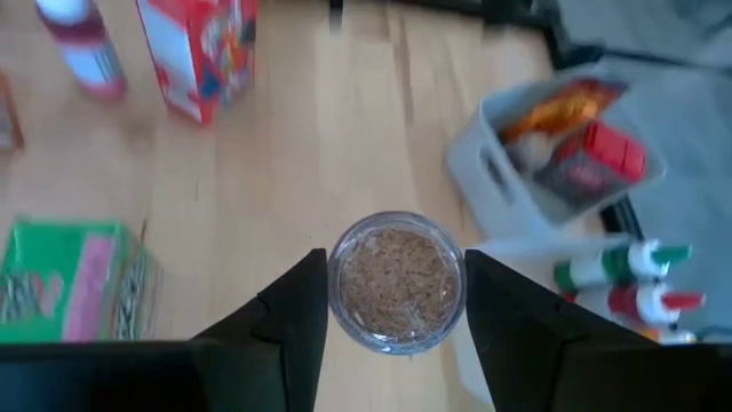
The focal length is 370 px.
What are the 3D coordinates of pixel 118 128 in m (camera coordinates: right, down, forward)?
(-0.205, -0.062, 0.307)

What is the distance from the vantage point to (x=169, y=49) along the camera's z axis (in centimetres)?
25.1

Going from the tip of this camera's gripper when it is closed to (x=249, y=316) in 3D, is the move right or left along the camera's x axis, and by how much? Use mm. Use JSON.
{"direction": "left", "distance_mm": 31}

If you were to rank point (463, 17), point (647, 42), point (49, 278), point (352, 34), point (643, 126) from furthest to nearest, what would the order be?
point (647, 42), point (643, 126), point (463, 17), point (352, 34), point (49, 278)

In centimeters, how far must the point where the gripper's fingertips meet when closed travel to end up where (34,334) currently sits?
15.2

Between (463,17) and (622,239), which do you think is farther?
(463,17)

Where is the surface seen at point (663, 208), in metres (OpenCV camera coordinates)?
(1.418, 0.026, 1.744)

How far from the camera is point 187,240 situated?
11.57 inches

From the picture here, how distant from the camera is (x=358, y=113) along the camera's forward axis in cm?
38.6

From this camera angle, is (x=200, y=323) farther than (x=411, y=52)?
No

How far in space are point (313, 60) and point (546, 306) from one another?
37.5 centimetres

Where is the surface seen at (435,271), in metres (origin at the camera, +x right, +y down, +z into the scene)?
(0.019, 0.018, 0.100)

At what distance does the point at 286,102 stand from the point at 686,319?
1.942 meters

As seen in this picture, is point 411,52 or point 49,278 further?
point 411,52

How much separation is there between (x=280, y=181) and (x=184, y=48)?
0.131m

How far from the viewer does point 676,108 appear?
81.73 inches

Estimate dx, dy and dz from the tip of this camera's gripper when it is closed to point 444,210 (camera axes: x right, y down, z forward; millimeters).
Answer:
(70, -12, 269)

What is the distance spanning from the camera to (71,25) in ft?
0.800

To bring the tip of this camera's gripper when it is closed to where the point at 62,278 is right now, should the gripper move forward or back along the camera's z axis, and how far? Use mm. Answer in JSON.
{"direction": "forward", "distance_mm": 48}

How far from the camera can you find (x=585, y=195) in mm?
401

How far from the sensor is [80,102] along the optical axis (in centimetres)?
30.5

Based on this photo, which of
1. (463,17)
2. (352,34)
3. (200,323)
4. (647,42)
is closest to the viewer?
(200,323)

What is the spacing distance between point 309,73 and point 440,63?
0.542 ft

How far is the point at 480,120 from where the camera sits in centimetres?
32.5

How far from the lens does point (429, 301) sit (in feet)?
0.324

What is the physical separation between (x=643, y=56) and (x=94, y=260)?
2804mm

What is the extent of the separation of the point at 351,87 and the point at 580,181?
10.26 inches
